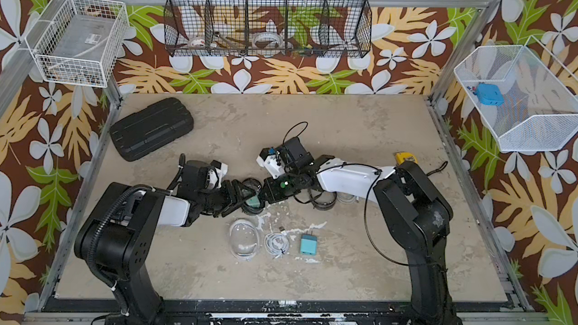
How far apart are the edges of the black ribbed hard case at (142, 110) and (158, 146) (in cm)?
14.2
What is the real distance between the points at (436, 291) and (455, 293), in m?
0.29
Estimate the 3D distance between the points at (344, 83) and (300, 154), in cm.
52.7
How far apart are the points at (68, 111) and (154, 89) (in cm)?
34.0
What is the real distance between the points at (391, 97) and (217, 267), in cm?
86.2
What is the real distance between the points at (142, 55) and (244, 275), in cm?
76.9
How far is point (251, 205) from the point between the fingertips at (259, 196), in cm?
4.2
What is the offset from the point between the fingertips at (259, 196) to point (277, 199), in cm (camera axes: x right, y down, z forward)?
4.6, -1.3, -9.7
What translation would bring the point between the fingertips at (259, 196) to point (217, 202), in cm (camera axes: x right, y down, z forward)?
-10.7, -0.7, -10.9
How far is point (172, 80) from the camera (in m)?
1.22
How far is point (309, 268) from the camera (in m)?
0.86
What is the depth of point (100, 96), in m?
1.19
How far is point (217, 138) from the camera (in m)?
1.12
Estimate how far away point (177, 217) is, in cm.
70.7
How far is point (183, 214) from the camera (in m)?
0.71
